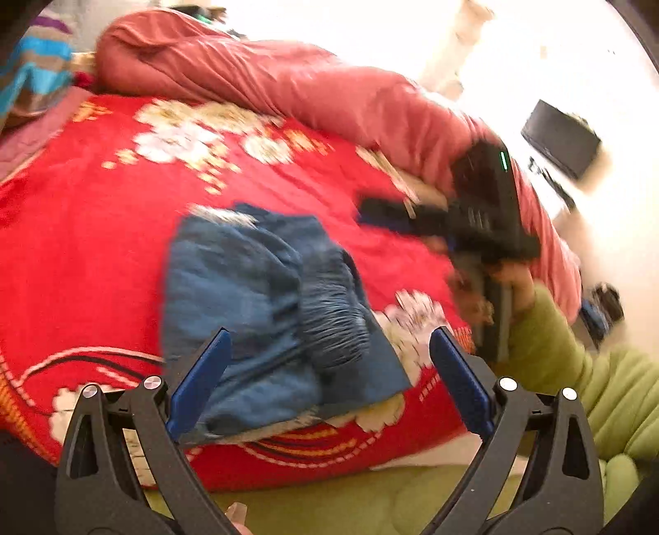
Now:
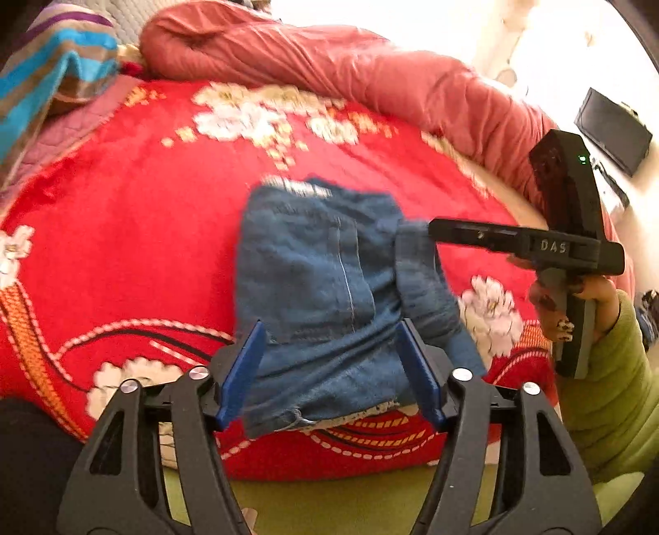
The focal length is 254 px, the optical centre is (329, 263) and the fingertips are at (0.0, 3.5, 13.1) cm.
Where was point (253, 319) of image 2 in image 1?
[181, 343]
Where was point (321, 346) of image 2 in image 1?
[235, 366]
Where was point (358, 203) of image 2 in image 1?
[282, 228]
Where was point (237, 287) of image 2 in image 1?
[167, 313]
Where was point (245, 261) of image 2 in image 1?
[174, 288]
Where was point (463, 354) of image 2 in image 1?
[384, 366]
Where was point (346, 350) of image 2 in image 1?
[249, 371]
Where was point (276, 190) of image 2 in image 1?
[200, 220]
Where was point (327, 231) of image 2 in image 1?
[242, 258]
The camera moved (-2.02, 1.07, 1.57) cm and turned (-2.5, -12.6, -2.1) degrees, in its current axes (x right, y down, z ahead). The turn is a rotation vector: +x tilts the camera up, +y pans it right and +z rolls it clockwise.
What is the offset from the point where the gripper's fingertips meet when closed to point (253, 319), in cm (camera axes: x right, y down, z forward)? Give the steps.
Same point in image 1: (181, 343)
Lens distortion: too large to triangulate
Depth ≈ 14.2 cm
Right of the camera ≈ -4.5 cm
Down from the camera ≈ 3.3 cm
From the fingertips = (right, down, depth) - fingertips = (-4.5, 3.3, 14.2) - (0.0, 3.5, 13.1) = (-4.5, -0.2, 1.1) cm
If I closed now, would that point be between the fingertips? maybe
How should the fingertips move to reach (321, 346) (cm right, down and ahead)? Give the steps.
Same point in image 1: (235, 366)
Lens distortion: too large to triangulate
Depth ≈ 13.5 cm
Right of the camera ≈ -0.4 cm
Down from the camera ≈ 4.6 cm
From the fingertips = (right, down, depth) - fingertips = (-0.4, 4.6, 13.5) - (0.0, 3.5, 13.1) = (-0.4, 1.1, 0.4) cm
If I closed now, would that point be between the fingertips? maybe
